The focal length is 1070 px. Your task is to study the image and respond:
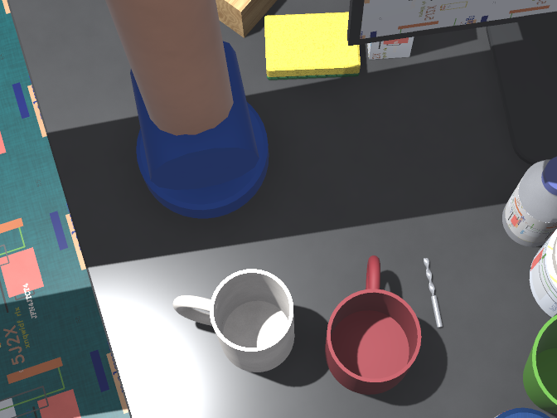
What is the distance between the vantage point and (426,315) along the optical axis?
959 mm

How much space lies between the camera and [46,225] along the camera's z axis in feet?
5.483

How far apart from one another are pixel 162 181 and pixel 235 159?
0.065m

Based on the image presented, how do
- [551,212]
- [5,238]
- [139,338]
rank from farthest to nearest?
[5,238] → [139,338] → [551,212]

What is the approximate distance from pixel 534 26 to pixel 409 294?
0.291 m

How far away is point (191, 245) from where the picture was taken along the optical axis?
983 mm

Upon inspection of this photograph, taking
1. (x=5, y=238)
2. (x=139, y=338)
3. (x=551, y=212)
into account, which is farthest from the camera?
(x=5, y=238)

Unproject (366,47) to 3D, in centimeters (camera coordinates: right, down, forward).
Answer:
(8.5, -15.6, 103.7)

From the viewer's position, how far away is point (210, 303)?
2.802 feet

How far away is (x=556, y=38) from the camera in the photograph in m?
1.025

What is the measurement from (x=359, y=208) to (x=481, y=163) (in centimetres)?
12.3

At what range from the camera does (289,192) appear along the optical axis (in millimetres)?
996

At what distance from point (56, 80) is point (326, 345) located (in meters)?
0.374

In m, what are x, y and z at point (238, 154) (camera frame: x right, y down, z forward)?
(-0.033, -0.044, 0.874)

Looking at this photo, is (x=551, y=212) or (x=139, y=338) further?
(x=139, y=338)

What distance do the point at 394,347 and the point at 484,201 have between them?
0.531 ft

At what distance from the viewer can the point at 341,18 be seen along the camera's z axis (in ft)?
3.347

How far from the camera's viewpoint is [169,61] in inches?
28.39

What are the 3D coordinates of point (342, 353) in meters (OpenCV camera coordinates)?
(0.057, 0.128, 0.947)

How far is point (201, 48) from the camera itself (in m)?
0.723

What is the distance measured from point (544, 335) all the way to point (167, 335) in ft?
1.073
